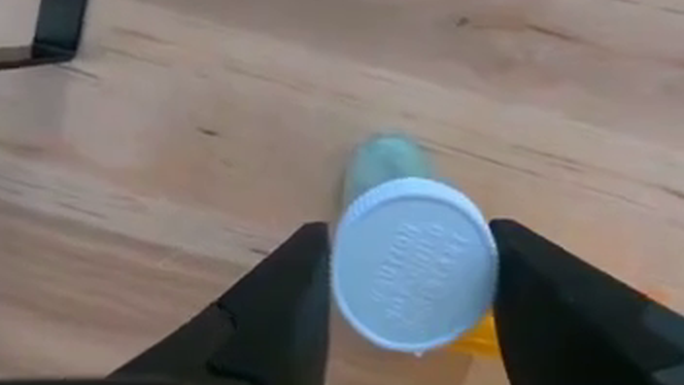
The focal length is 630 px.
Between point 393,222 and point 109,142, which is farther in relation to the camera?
point 109,142

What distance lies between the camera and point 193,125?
0.158m

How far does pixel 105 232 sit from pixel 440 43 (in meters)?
0.098

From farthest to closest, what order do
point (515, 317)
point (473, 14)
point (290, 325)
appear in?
1. point (473, 14)
2. point (515, 317)
3. point (290, 325)

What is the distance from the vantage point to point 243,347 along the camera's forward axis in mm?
66

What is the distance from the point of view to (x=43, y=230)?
6.57 inches

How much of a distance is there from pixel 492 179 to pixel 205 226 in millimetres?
74

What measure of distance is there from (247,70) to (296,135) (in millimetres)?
20

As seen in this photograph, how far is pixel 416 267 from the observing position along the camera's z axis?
0.316 ft

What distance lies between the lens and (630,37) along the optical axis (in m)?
0.148

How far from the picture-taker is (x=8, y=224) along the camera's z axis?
16.7 centimetres

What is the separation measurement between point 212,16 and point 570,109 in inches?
3.57

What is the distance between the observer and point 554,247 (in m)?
0.094

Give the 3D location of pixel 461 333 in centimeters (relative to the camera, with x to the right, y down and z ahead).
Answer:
(1.9, 2.2, 9.9)

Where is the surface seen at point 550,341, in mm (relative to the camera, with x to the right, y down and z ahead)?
(26, 19, 81)

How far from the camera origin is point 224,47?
0.503 ft

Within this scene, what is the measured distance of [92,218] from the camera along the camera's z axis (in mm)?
166

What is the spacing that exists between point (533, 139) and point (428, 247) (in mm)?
72

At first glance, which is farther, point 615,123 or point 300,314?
point 615,123

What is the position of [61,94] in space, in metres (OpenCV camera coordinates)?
(-0.070, -0.025, 0.158)

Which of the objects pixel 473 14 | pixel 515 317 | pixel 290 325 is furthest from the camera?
pixel 473 14

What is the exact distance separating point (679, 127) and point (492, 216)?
51 millimetres

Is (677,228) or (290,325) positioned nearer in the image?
(290,325)
